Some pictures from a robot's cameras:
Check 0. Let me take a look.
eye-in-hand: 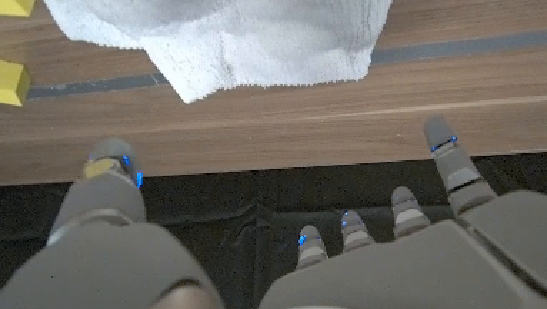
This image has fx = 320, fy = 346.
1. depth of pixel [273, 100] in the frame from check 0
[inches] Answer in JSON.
{"value_in": 13.8}
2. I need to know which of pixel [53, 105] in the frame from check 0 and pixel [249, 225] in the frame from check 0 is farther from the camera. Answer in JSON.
{"value": "pixel [249, 225] in the frame from check 0"}
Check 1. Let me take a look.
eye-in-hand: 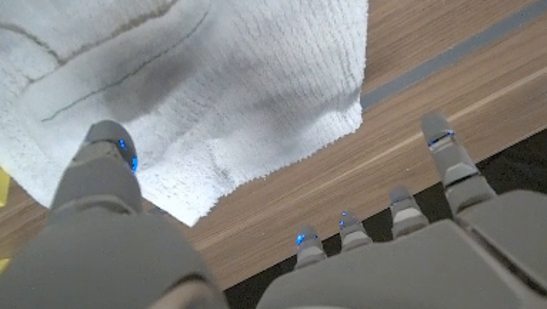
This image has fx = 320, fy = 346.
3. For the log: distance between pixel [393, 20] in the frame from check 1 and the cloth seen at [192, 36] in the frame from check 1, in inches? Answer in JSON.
{"value_in": 5.2}
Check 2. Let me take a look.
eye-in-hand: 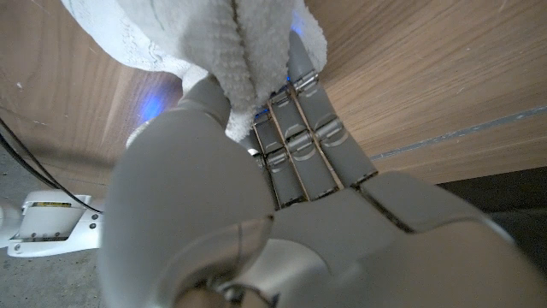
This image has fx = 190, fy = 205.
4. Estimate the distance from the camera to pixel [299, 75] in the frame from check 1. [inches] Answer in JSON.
{"value_in": 8.6}
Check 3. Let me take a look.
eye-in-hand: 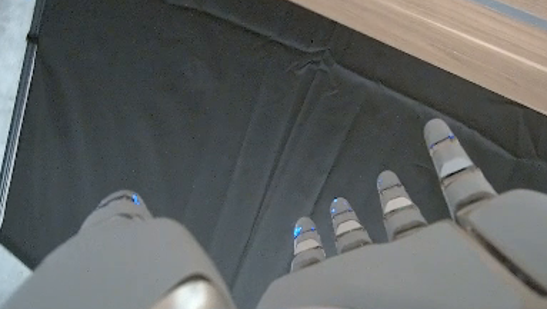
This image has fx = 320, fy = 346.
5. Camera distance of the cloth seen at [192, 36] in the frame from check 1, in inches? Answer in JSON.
{"value_in": 6.8}
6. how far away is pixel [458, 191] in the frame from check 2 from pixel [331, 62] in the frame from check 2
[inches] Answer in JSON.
{"value_in": 19.1}
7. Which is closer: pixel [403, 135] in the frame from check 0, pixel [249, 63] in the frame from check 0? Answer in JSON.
{"value": "pixel [249, 63] in the frame from check 0"}
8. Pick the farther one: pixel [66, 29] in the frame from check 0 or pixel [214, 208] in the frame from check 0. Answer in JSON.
{"value": "pixel [214, 208] in the frame from check 0"}
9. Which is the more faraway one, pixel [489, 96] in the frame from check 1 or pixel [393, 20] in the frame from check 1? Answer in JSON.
{"value": "pixel [489, 96] in the frame from check 1"}
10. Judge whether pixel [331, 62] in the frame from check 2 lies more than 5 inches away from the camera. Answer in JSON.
{"value": true}
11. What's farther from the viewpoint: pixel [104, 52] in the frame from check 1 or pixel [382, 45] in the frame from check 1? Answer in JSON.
{"value": "pixel [382, 45] in the frame from check 1"}
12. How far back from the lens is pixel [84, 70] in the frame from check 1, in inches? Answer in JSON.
{"value_in": 6.7}
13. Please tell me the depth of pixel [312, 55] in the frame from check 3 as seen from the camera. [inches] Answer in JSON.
{"value_in": 26.6}
